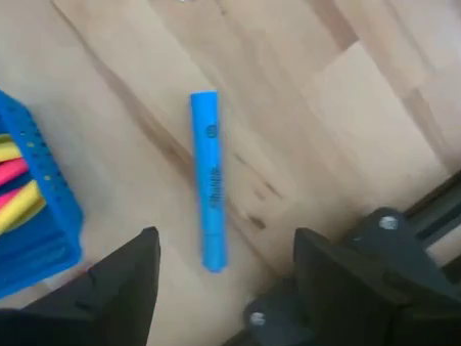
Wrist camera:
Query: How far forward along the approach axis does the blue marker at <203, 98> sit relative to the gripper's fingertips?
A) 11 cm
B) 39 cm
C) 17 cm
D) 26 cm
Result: A) 11 cm
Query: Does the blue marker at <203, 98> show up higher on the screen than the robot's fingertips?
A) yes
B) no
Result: A) yes
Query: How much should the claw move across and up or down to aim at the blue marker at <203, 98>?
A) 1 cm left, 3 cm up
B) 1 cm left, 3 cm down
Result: A) 1 cm left, 3 cm up
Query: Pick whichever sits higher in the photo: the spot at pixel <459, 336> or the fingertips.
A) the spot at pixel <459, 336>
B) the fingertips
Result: B) the fingertips
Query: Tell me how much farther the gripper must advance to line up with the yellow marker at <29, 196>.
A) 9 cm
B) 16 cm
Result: A) 9 cm
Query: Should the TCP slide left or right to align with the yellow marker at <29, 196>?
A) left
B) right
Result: A) left
